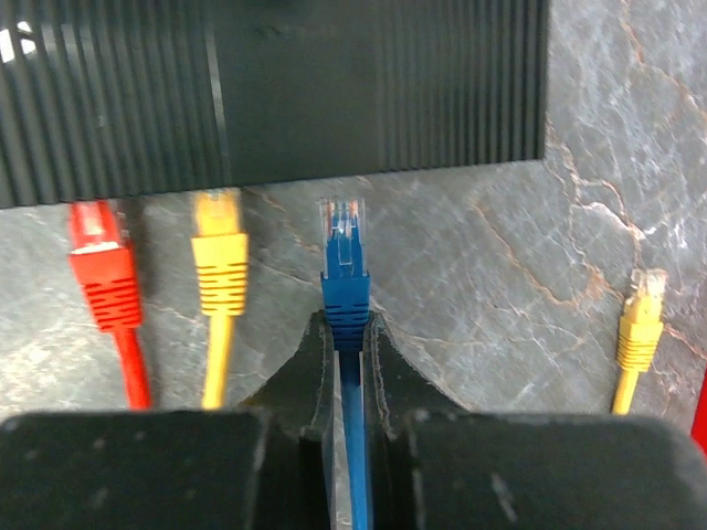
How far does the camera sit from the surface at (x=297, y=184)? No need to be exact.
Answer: ~14 cm
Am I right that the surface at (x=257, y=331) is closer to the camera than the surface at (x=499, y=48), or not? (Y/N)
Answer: N
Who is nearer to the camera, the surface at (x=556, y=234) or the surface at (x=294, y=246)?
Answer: the surface at (x=294, y=246)
